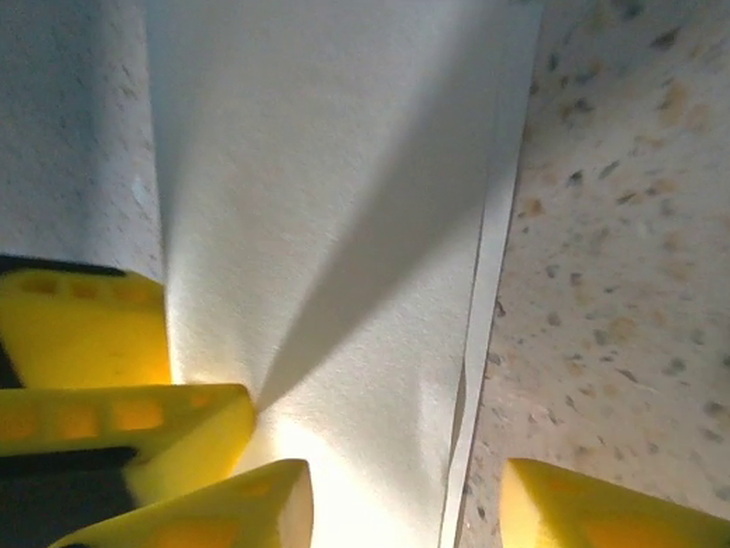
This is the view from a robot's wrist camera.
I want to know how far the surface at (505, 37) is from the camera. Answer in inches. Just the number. 3.5
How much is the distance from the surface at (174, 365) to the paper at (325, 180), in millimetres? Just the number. 76
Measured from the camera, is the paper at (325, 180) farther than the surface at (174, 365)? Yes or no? no
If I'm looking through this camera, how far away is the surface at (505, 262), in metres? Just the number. 0.097
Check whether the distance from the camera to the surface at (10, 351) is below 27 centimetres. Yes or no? yes
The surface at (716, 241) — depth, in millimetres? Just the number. 72
